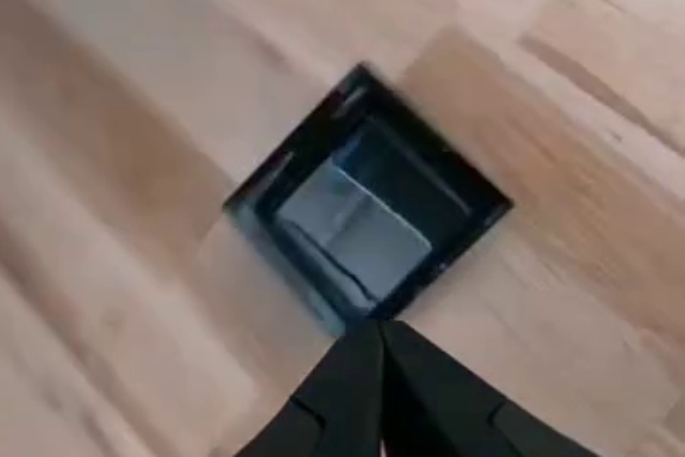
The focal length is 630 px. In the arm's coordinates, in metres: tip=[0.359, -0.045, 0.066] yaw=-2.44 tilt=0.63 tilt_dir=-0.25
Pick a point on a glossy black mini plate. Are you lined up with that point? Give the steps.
Glossy black mini plate: at (363, 206)
Spot straight below the gripper: (467, 336)
Gap right in the image ~ -0.030 m
Gap up in the image ~ 0.039 m
Image right, in the arm's axes = (cos(yaw), sin(yaw)) = (cos(-2.44), sin(-2.44)) = (-0.764, -0.645)
Image up, in the arm's axes = (-sin(yaw), cos(yaw)) = (0.645, -0.764)
Move = gap right * image right + gap up * image up = -0.030 * (-0.764, -0.645) + 0.039 * (0.645, -0.764) = (0.048, -0.010) m
New position = tip + move = (0.359, -0.045) + (0.048, -0.010) = (0.407, -0.055) m
Distance to move = sqrt(0.048**2 + (-0.010)**2) = 0.049 m
Lined up (within 0.02 m)? 0.049 >= 0.02, so no
